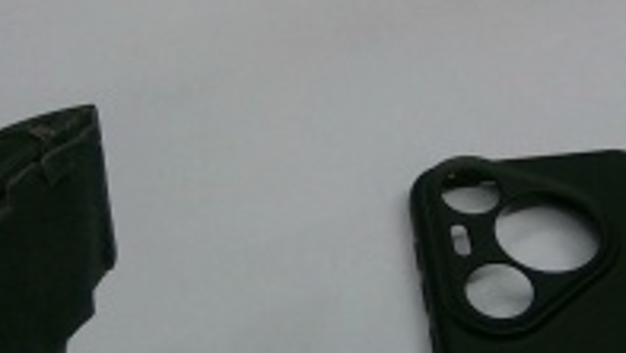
**The point at column 401, row 14 vs the black phone case @ column 602, row 335, which is nearer the lens?**
The black phone case @ column 602, row 335.

**Please report the distance between the lens and the point at column 538, row 151.**
About 22.9 centimetres.

**The point at column 538, row 151 and the black phone case @ column 602, row 335: distance?**
About 7.8 centimetres.

